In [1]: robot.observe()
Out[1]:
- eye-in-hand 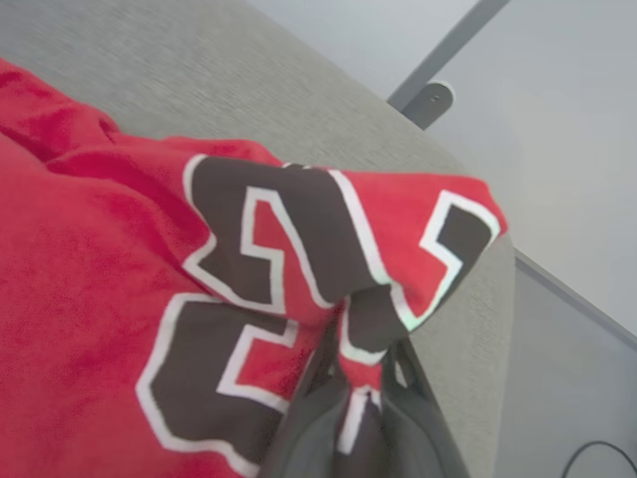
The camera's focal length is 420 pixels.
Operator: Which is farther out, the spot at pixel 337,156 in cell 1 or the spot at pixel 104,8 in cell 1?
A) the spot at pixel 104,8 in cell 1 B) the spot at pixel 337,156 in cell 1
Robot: B)
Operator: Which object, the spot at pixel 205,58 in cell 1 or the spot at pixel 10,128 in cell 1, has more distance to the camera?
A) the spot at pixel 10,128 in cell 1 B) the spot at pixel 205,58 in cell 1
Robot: B)
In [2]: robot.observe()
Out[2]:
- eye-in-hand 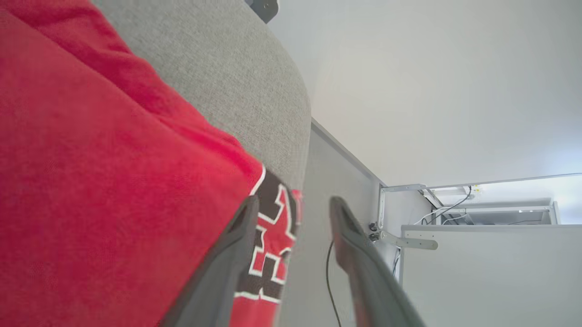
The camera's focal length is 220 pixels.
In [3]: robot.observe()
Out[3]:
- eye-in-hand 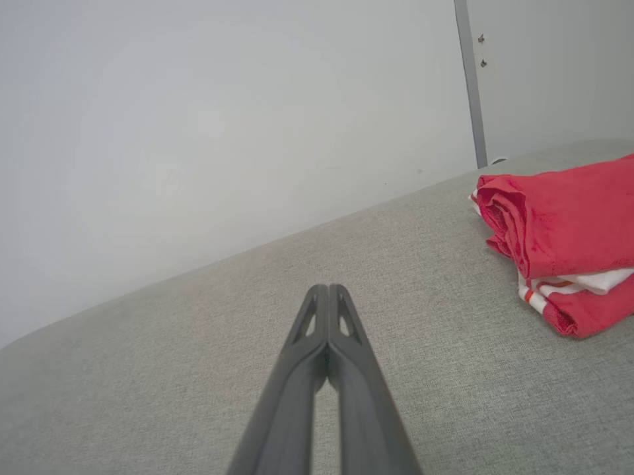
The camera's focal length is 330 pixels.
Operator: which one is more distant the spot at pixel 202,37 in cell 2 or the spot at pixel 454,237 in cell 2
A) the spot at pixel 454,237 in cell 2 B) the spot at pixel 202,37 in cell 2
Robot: A)
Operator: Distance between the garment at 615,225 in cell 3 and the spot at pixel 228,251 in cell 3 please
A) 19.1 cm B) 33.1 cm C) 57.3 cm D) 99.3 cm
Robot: C)
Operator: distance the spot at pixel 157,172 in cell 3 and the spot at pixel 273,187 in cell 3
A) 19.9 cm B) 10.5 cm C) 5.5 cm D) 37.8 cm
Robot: A)
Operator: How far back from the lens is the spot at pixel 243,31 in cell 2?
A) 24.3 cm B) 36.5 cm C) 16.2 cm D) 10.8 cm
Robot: A)
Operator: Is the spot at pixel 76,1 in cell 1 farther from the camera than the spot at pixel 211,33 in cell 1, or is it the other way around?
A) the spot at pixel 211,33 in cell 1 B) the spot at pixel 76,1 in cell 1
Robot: A)
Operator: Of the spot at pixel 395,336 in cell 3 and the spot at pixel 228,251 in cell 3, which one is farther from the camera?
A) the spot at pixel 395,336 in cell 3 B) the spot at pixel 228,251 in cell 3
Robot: B)
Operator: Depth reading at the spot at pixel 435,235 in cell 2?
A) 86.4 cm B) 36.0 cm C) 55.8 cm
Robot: A)
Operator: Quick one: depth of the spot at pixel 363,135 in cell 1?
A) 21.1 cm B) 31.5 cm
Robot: B)
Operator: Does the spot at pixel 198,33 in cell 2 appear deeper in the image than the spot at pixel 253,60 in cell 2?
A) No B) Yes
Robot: A)
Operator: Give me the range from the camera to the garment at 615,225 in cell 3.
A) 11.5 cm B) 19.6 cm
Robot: B)
